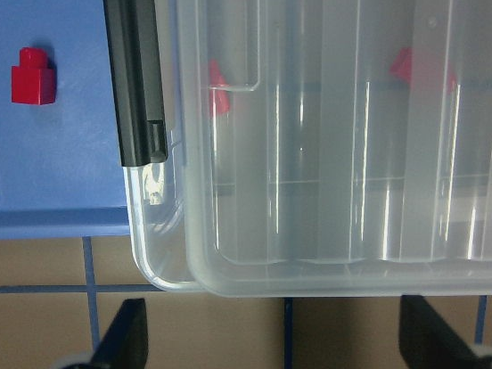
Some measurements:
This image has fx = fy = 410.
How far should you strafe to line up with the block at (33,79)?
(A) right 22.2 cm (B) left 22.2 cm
(B)

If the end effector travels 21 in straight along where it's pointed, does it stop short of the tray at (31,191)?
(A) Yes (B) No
(B)

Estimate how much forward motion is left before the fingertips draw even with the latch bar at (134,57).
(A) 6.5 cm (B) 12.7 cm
(B)

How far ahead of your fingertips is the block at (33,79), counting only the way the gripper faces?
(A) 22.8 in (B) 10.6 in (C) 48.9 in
(B)

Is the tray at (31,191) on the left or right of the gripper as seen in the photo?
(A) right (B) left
(B)

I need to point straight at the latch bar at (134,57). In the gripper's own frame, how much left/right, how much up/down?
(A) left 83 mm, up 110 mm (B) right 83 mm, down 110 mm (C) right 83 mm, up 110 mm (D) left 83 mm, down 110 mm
(A)

